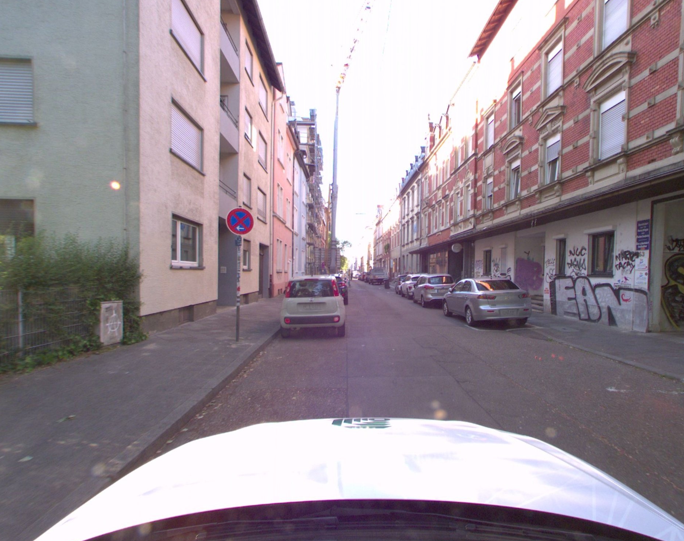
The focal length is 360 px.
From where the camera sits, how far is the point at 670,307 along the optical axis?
8721mm

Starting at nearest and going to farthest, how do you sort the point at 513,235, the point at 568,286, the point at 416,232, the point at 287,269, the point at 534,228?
1. the point at 568,286
2. the point at 534,228
3. the point at 513,235
4. the point at 287,269
5. the point at 416,232

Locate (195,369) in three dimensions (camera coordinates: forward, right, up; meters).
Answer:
(5.52, -2.24, -1.50)

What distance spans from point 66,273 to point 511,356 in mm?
7843

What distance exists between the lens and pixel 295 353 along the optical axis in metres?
7.12

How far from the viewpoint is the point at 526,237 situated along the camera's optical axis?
1582 centimetres

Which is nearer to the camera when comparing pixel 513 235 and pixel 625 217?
pixel 625 217

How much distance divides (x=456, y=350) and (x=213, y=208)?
8.70 metres

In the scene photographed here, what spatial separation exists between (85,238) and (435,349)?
7.48 meters

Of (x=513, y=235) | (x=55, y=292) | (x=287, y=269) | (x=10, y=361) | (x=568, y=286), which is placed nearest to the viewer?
(x=10, y=361)

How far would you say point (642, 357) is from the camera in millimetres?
6581

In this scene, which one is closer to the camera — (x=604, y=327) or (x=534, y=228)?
(x=604, y=327)

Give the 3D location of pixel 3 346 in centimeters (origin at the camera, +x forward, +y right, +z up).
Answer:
(472, -433, -97)

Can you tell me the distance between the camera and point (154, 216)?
8.07 m

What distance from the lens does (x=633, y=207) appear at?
9300 mm

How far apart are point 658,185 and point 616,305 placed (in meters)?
3.59

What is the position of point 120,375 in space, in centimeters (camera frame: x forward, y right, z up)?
(505, -308, -145)

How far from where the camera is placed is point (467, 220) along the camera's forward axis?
22.2 m

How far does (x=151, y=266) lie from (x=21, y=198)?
2708 millimetres

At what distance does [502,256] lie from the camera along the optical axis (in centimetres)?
1722

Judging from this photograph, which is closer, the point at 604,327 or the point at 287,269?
the point at 604,327

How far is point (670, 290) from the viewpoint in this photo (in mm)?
8726

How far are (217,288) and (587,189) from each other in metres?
12.5
